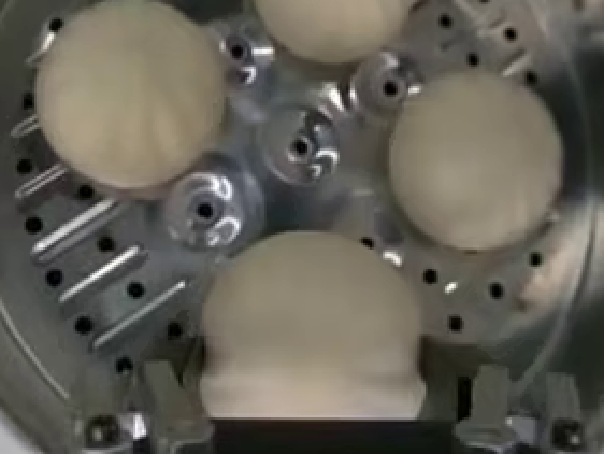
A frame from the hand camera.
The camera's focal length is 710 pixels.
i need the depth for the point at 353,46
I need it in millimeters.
298 mm
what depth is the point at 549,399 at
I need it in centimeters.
16.6 cm
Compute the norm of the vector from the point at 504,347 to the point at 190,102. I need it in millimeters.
167 mm
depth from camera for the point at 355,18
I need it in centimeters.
28.9 cm
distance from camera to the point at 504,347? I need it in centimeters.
30.7 cm
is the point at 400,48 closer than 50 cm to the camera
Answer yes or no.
Yes
